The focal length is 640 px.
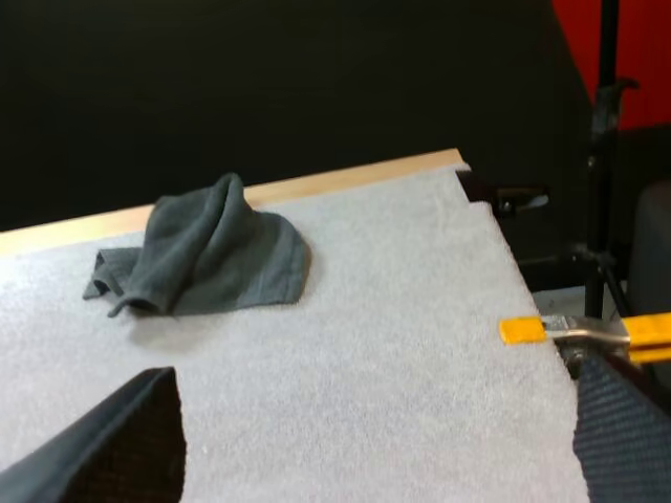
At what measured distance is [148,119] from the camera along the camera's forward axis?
127.4 centimetres

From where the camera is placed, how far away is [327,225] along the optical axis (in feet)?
2.30

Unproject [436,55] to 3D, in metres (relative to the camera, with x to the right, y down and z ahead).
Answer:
(0.179, -0.397, 1.232)

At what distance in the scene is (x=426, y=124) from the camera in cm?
130.4

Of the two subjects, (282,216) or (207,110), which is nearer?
(282,216)

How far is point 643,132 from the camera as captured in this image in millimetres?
1300

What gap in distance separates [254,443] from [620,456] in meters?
0.41

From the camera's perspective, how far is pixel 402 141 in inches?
51.96

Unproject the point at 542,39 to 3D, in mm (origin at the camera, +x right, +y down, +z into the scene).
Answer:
(381, -425, 1229)

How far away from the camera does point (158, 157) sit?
131.9cm

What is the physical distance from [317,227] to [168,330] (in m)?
0.20

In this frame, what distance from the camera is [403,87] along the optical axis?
126.1cm

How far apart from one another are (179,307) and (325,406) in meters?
0.20

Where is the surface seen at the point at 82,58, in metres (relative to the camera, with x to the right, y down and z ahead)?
(-0.491, -0.383, 1.213)

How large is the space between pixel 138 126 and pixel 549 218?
0.91 metres

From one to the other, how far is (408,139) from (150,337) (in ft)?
2.78

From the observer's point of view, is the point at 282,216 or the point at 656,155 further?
the point at 656,155

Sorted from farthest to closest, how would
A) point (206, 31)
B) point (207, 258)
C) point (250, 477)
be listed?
point (206, 31)
point (207, 258)
point (250, 477)

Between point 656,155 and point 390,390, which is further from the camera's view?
point 656,155

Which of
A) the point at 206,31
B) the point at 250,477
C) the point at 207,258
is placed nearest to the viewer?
the point at 250,477

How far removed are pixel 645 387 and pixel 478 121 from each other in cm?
127.8

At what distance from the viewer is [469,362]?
507 mm

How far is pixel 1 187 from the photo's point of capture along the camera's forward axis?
4.438 feet
